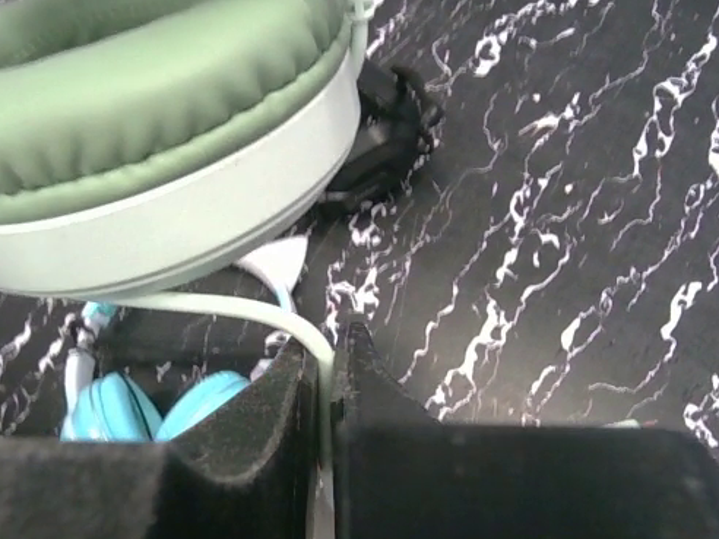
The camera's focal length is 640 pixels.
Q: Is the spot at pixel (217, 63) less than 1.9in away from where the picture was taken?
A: No.
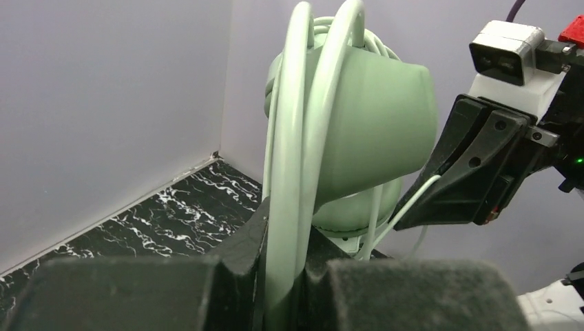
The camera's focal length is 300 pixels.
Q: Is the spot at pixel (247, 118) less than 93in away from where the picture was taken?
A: Yes.
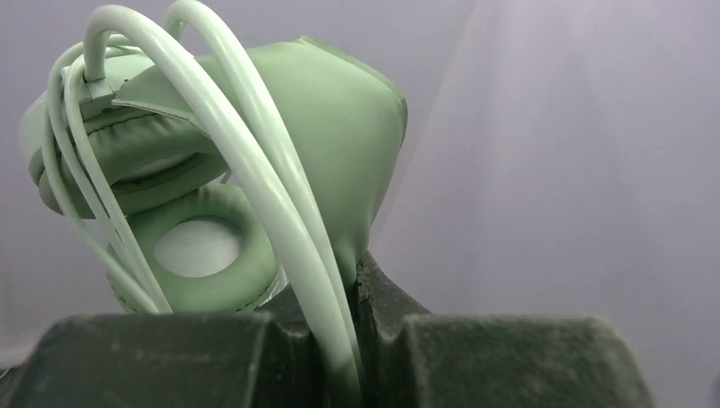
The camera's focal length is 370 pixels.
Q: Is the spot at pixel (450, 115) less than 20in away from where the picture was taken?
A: No.
